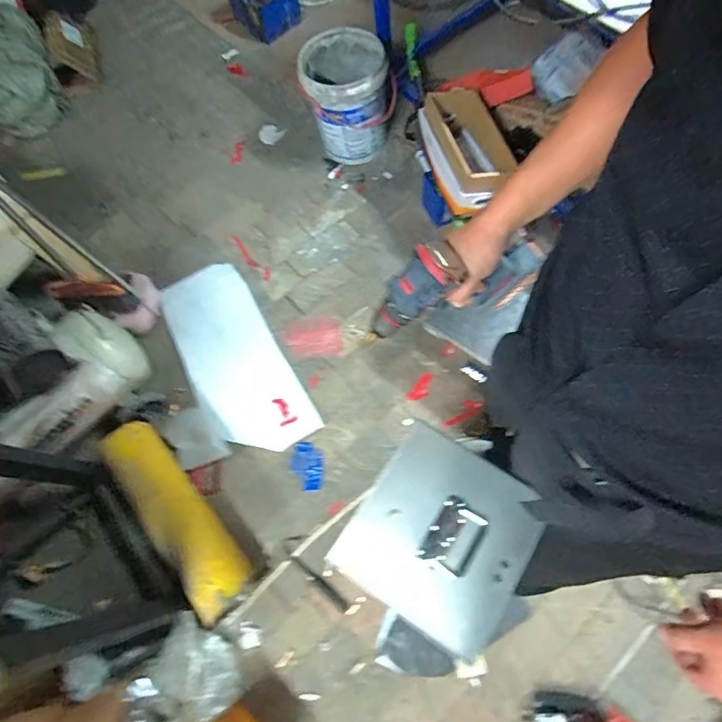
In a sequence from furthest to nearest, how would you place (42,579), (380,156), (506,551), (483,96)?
(380,156)
(483,96)
(42,579)
(506,551)

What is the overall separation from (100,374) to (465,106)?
1.369 meters

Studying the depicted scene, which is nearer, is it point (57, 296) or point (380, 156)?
point (57, 296)

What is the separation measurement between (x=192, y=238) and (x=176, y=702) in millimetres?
1481

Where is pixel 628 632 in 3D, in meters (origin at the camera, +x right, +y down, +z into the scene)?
(0.708, 0.716, 1.188)

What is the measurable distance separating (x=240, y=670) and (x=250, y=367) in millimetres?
840

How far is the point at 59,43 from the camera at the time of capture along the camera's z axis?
2.119 metres

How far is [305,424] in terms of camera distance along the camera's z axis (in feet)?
4.746

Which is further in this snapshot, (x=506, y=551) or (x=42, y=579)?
(x=42, y=579)

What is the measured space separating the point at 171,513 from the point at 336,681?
24.41 inches

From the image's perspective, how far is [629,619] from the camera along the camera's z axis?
120.0 cm

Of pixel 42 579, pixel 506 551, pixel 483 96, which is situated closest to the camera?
pixel 506 551

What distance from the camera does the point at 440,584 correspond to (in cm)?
67.2

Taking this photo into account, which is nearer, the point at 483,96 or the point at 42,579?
the point at 42,579

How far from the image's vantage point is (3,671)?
0.690 metres

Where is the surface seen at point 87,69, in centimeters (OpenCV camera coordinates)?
(-128.1, -137.3, 219.4)

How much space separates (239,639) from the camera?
124.2cm

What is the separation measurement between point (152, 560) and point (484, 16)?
2340 mm

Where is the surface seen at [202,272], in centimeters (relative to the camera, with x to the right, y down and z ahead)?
(-56.1, -31.9, 166.0)

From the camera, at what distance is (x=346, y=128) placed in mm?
1641

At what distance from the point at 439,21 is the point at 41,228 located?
5.253 feet

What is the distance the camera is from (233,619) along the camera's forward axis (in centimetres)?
125.6

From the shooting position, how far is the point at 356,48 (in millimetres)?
1575
